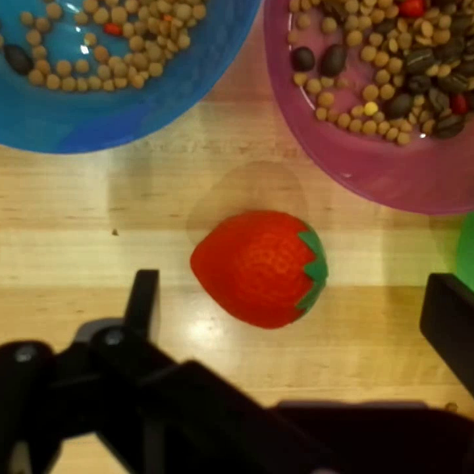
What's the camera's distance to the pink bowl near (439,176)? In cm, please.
roughly 17.5 cm
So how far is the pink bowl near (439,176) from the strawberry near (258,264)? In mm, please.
roughly 73 mm
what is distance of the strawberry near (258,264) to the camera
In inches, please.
roughly 6.7 in
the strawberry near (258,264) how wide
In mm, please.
roughly 46 mm
